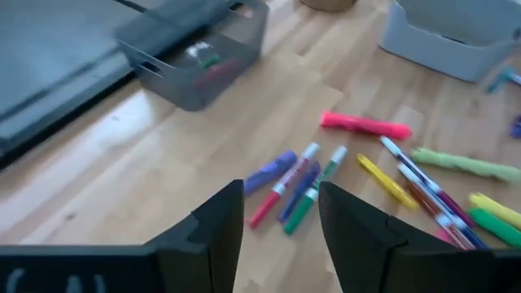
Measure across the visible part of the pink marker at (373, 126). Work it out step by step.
Real span ≈ 12.0 cm
Opposite edges: (322, 118), (411, 133)
Span in pixels = √((411 − 322)² + (133 − 118)²) = 90 px
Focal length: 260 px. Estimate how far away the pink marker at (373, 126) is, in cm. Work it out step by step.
Distance from the camera = focal length × real span / span in pixels = 260 × 12.0 / 90 = 34.7 cm
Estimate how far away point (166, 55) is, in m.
0.429
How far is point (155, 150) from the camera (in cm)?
33.1
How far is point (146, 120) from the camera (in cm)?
35.8
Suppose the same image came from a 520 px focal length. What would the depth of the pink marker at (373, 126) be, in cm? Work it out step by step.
Distance from the camera = focal length × real span / span in pixels = 520 × 12.0 / 90 = 69.3 cm
